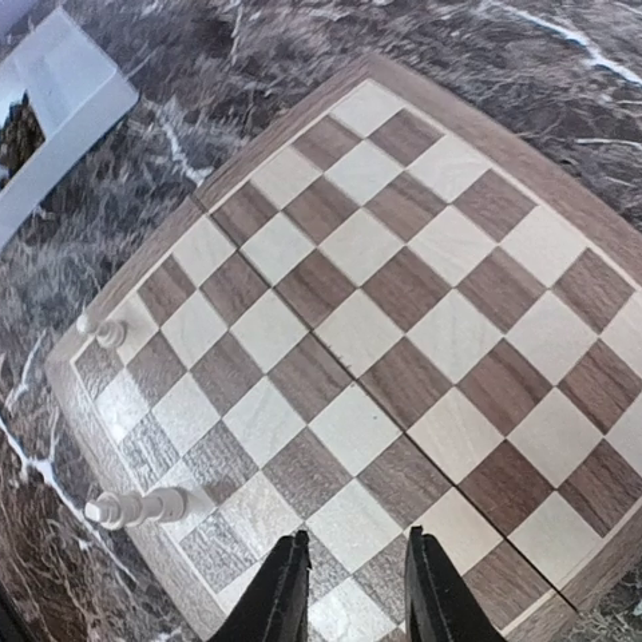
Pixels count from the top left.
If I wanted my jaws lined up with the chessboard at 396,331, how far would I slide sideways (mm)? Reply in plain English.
The off-center distance of the chessboard at 396,331 from the gripper centerline is 17 millimetres to the right.
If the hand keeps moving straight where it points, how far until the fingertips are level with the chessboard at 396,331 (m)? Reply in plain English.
To be level with the chessboard at 396,331, the gripper must still advance 0.115 metres.
